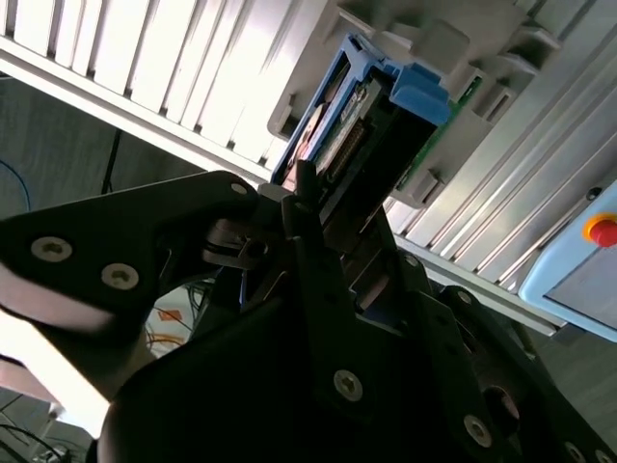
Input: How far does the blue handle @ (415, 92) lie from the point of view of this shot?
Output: approx. 11.2 cm
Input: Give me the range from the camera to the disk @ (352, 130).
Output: approx. 13.5 cm
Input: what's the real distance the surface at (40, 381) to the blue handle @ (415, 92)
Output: approx. 11.6 cm
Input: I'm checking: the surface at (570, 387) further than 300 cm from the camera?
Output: no
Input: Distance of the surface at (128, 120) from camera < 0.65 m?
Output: yes
